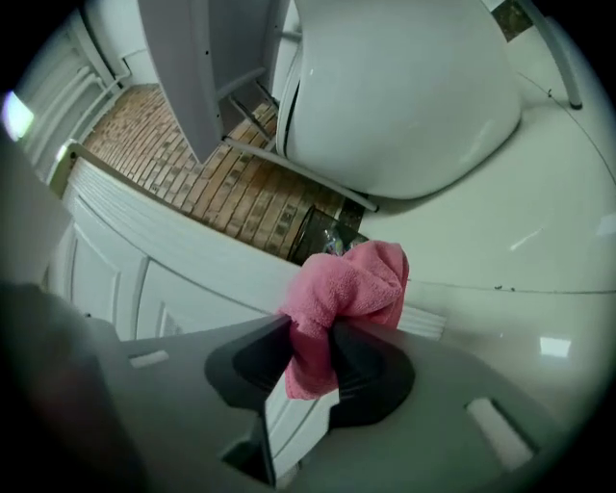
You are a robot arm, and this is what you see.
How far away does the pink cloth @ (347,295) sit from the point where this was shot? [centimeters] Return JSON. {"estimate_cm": 9.2}
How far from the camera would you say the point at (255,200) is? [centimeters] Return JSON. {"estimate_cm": 59.8}
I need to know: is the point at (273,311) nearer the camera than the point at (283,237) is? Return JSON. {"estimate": true}
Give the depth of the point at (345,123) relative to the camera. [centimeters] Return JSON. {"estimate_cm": 21.7}
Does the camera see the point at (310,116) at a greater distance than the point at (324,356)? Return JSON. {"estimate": true}
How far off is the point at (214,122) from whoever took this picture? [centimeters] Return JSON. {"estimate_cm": 36.5}
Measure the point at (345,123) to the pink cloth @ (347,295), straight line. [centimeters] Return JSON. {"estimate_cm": 28.7}
